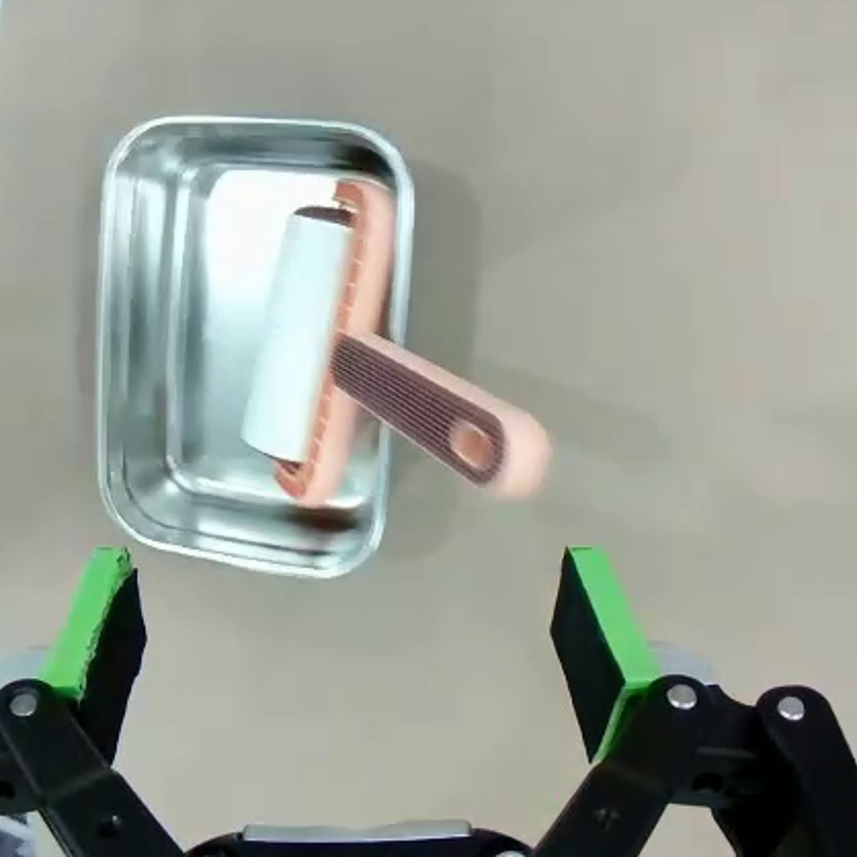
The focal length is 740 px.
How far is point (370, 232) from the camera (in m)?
0.279
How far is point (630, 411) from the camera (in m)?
0.328
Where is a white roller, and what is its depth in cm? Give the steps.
Location: (277, 411)
Edges: (271, 457), (322, 220)
Apparent size = √((322 − 271)² + (457 − 220)²) = 242 px
Real size ≈ 10.0 cm
Distance from the camera = focal length × real size ÷ apparent size = 740 × 10.0 ÷ 242 = 30.6 cm
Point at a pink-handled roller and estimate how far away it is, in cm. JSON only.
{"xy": [324, 365], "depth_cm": 29.4}
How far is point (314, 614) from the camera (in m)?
0.369
